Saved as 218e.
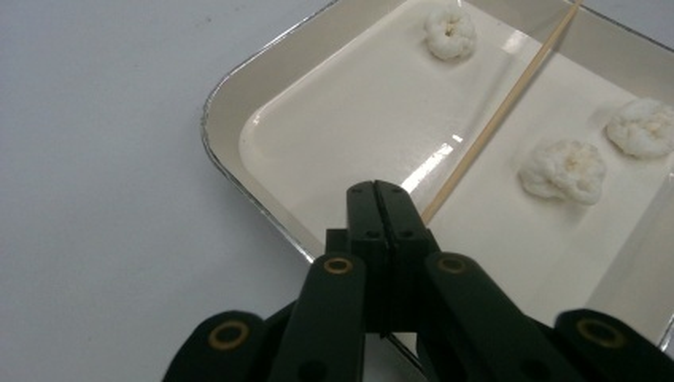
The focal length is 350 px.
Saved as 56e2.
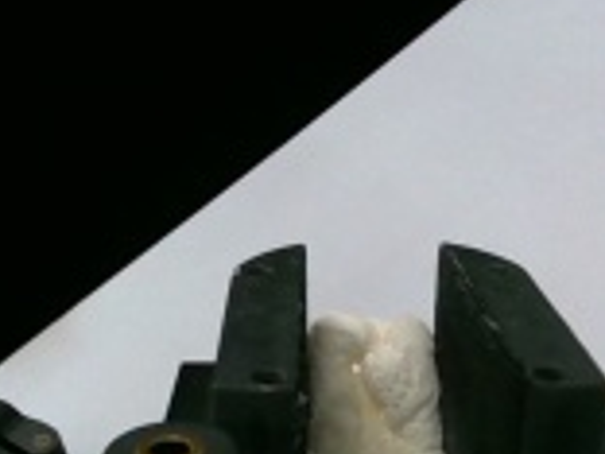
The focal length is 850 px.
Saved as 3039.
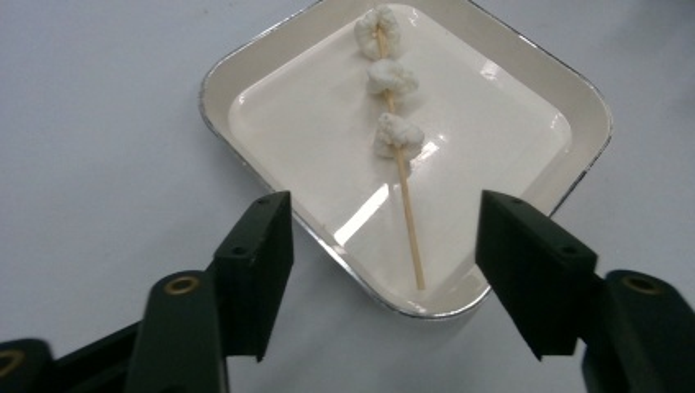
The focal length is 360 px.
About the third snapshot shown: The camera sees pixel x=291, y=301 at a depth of 13.9 cm.
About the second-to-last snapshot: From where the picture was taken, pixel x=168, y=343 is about 42.7 cm away.
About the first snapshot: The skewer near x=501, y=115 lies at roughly 13.8 cm from the camera.
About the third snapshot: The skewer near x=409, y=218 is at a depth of 15.5 cm.
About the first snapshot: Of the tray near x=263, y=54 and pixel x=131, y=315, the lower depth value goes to pixel x=131, y=315.
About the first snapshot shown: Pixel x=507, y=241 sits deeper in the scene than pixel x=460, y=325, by 6.0 cm.
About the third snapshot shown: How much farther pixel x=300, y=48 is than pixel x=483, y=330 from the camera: 4.8 cm.
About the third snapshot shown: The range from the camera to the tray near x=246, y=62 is 17.0 cm.
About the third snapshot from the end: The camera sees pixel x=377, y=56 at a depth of 15.2 cm.
